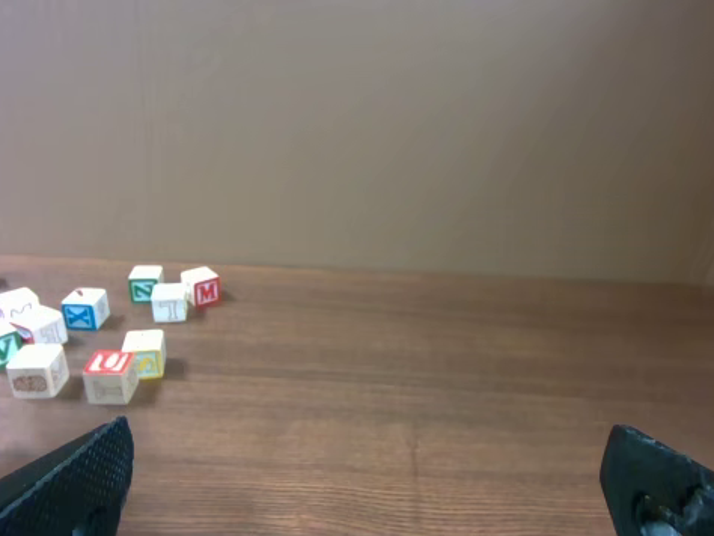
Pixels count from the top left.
how far ahead along the gripper direction is the pale wooden cube seen at 38,374
A. 22.9 cm
B. 47.2 cm
Answer:
A
Tell me the sideways distance I'd have to cover to line up with the pale wooden cube seen at 38,374.
A. 25.2 cm left
B. 25.2 cm right
Answer:
A
